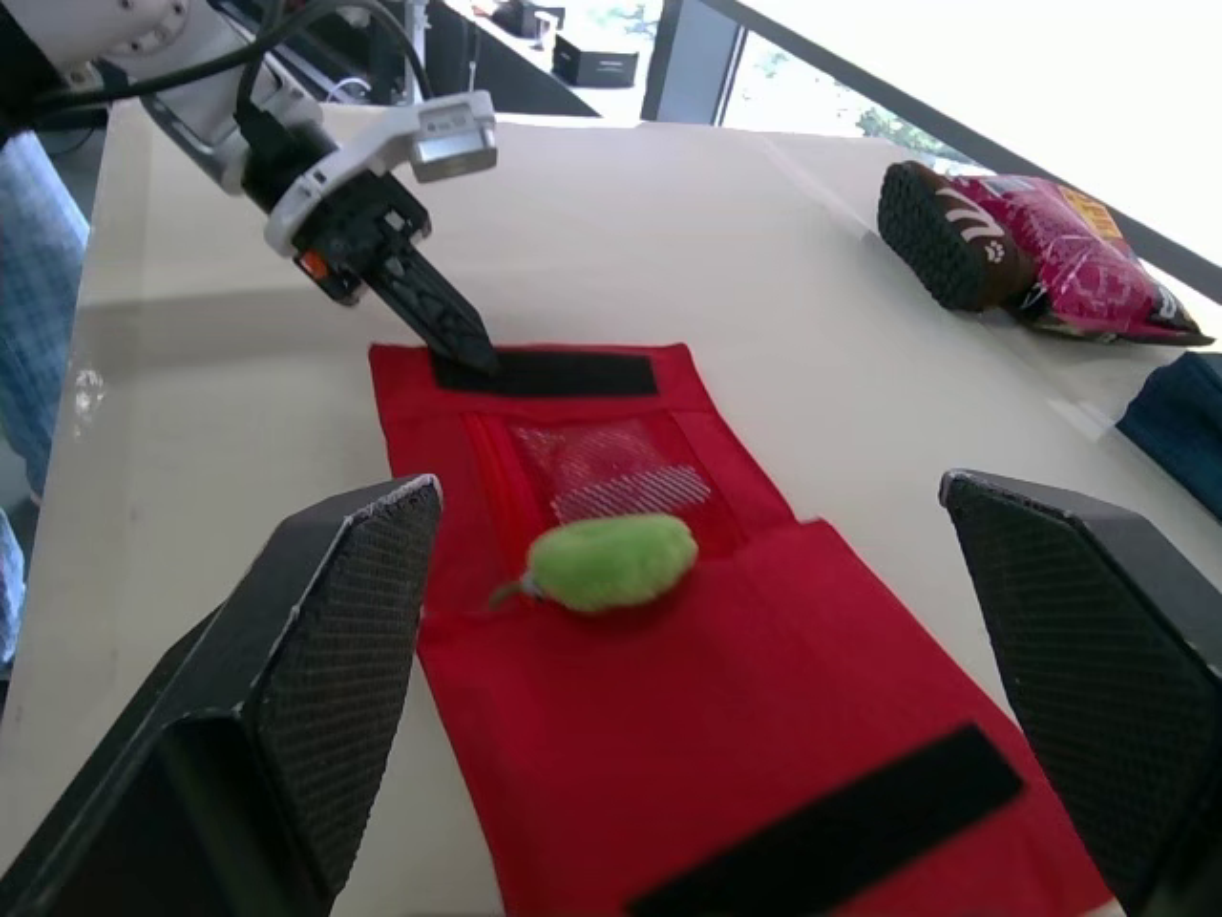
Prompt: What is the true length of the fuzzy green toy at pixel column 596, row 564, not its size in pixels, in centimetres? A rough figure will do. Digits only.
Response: 7

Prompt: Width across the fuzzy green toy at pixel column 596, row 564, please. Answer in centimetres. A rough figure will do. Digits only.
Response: 4

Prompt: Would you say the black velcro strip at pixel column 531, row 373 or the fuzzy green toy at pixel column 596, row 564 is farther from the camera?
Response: black velcro strip

